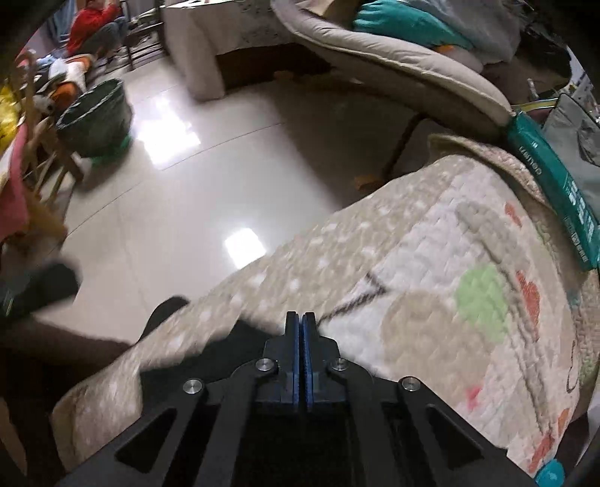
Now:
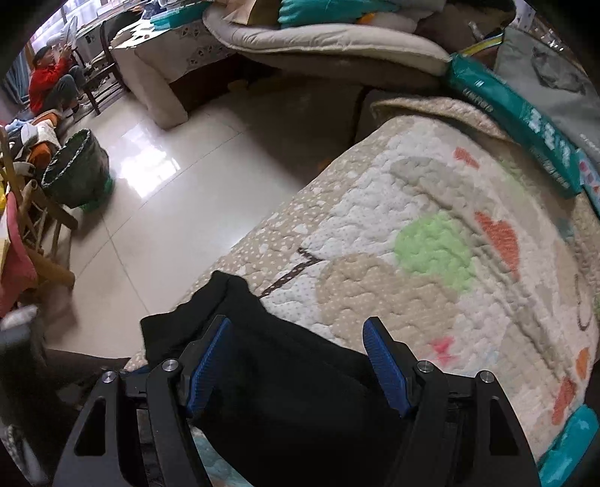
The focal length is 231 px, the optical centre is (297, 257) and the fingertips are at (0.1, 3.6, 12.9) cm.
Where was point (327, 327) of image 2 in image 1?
[389, 366]
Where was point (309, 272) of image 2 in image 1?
[377, 304]
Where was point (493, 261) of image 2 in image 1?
[522, 319]
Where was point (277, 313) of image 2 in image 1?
[338, 342]
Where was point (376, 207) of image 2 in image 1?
[444, 246]
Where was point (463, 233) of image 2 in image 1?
[505, 288]
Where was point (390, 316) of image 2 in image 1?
[442, 362]
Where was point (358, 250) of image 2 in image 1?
[426, 288]
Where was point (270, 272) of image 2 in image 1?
[333, 293]
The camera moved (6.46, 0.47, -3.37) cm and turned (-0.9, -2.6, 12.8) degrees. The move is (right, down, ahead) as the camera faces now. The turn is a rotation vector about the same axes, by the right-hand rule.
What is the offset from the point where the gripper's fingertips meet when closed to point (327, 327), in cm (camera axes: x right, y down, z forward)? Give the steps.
In image 1: (389, 366)
Lens distortion: too large to triangulate
Depth ≈ 17.7 cm
Right of the camera ≈ 2.5 cm
Down from the camera ≈ 5.5 cm
From the fingertips = (right, down, depth) − fingertips = (2.5, 5.5, 17.7) − (0.1, 3.6, 12.9) = (2.4, 1.9, 4.8) cm
If I closed now, would that point be between the fingertips? no
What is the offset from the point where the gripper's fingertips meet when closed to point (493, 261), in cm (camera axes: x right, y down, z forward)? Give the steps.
In image 1: (522, 319)
Lens distortion: too large to triangulate
Depth ≈ 18.9 cm
Right of the camera ≈ 22.0 cm
Down from the camera ≈ 0.4 cm
From the fingertips = (right, down, depth) − fingertips = (22.0, 0.4, 18.9) − (0.1, 3.6, 12.9) = (21.9, -3.2, 6.0) cm
If I closed now, would that point be between the fingertips? no
